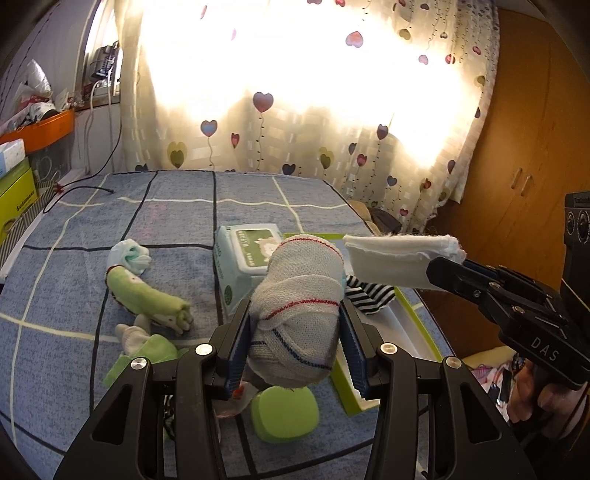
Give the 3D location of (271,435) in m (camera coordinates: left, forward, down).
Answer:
(0.017, 0.127, 0.142)

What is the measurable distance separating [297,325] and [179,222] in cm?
35.9

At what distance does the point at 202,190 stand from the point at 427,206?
0.906m

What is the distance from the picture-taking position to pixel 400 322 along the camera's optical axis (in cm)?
31.4

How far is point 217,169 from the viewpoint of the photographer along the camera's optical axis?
59.0 cm

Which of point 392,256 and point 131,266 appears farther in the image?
point 131,266

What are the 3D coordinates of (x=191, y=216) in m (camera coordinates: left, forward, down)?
(0.192, 0.395, -0.058)

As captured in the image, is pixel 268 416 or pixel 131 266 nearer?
pixel 268 416

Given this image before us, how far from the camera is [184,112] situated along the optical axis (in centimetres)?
46.5

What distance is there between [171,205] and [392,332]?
0.463 m

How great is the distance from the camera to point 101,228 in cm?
30.5

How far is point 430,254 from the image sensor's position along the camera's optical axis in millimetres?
127

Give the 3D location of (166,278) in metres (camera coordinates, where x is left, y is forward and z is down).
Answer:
(0.176, 0.278, 0.043)

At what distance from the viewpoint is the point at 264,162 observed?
690 mm

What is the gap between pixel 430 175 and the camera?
2.671 feet

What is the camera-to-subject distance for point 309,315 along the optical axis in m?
0.094

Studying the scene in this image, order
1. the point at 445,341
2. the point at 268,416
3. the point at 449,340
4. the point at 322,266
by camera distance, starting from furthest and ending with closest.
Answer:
1. the point at 449,340
2. the point at 445,341
3. the point at 268,416
4. the point at 322,266

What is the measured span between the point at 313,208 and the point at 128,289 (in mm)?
422

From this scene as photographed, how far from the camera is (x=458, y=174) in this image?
0.766 m

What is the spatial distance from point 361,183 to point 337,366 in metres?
0.791

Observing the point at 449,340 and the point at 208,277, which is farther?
the point at 449,340

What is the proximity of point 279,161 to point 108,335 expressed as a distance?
0.643 m

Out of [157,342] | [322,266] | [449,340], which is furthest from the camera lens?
[449,340]
